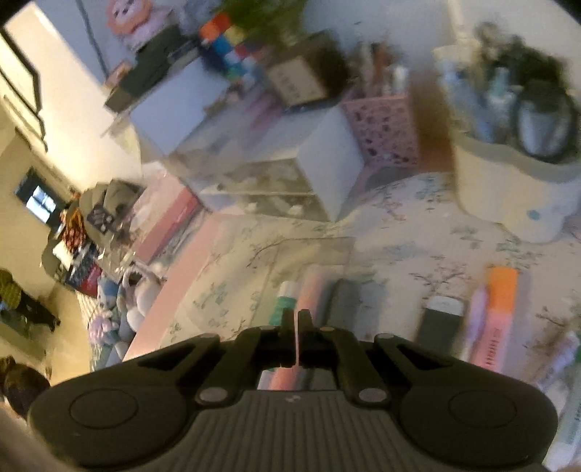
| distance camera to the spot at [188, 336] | 29.7 cm. |
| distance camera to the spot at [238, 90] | 25.8 cm. |
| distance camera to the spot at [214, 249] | 36.7 cm. |
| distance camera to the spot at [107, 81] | 19.8 cm. |
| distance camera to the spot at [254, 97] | 25.8 cm. |
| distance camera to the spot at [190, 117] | 25.9 cm. |
